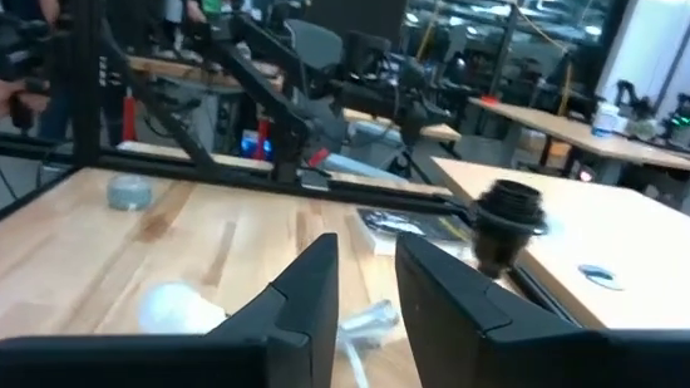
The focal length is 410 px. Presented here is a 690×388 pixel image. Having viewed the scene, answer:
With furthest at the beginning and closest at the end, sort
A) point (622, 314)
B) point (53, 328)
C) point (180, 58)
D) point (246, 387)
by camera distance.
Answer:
point (180, 58) → point (622, 314) → point (53, 328) → point (246, 387)

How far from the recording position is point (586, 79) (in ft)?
14.276

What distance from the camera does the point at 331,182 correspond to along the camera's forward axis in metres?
0.823

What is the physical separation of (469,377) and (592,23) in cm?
540.4

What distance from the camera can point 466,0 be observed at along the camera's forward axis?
4.380 metres

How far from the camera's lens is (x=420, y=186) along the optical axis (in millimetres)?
974

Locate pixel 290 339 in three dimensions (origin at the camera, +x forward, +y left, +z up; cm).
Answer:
(5.6, 0.7, -2.0)

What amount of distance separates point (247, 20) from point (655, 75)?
480.2 centimetres

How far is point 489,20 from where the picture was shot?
14.529ft

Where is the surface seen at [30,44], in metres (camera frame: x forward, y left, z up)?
(0.576, 0.459, 0.218)

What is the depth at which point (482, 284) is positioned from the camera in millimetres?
77

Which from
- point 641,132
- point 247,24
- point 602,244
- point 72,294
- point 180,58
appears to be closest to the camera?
point 72,294

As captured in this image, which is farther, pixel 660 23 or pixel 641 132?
pixel 660 23

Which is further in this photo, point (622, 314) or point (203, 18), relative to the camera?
point (203, 18)

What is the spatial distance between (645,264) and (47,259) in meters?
0.970

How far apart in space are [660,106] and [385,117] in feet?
12.936

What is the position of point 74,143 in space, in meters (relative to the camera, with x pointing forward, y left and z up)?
(0.690, 0.467, 0.087)

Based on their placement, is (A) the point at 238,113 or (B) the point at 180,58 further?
(A) the point at 238,113

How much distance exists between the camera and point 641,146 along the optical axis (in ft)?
8.813

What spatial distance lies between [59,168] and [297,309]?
793mm

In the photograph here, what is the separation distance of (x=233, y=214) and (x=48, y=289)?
0.917ft

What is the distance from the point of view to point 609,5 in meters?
4.306

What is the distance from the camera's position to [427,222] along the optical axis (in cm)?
72.8
